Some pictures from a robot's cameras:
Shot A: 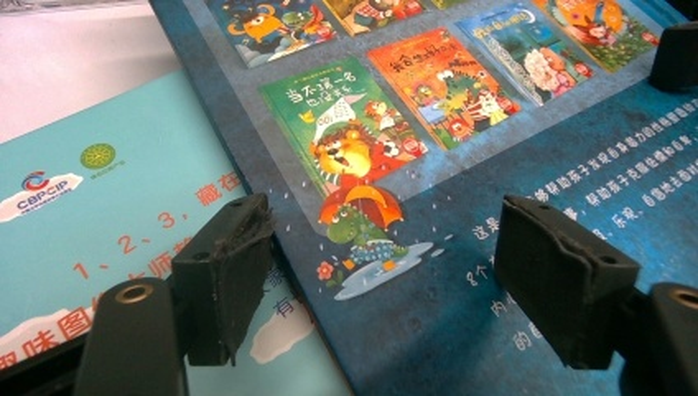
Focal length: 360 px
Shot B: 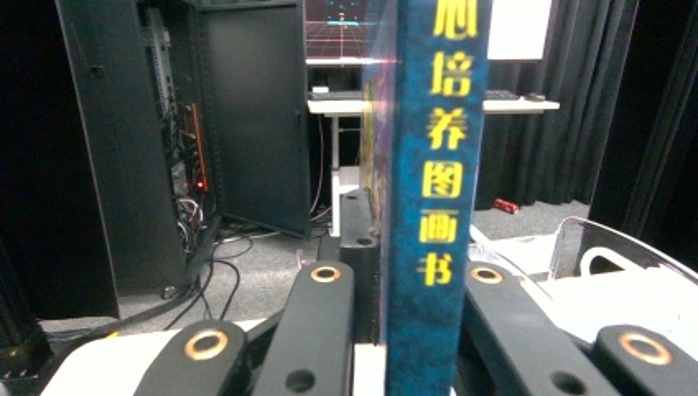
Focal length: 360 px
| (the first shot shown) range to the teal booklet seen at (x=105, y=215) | 13.4 cm |
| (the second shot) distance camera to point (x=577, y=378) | 5.0 cm |
